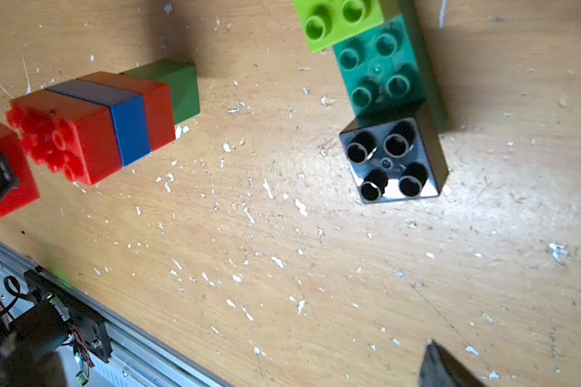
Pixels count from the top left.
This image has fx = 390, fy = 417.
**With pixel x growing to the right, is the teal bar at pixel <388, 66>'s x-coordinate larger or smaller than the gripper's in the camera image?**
larger

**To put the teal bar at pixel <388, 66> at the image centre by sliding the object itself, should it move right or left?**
left

